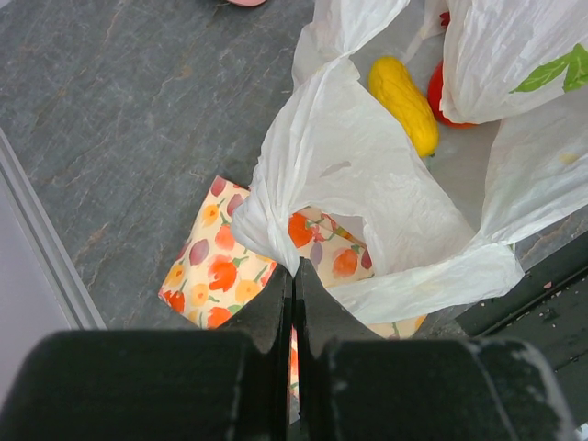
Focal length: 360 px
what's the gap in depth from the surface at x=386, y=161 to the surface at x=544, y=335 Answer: 4.6 inches.
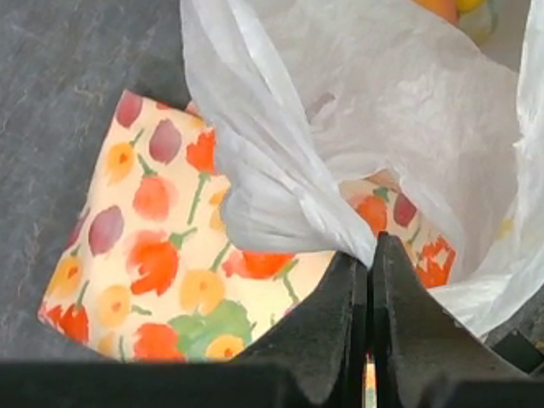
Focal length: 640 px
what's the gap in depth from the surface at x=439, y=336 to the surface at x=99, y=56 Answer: 14.9 inches.
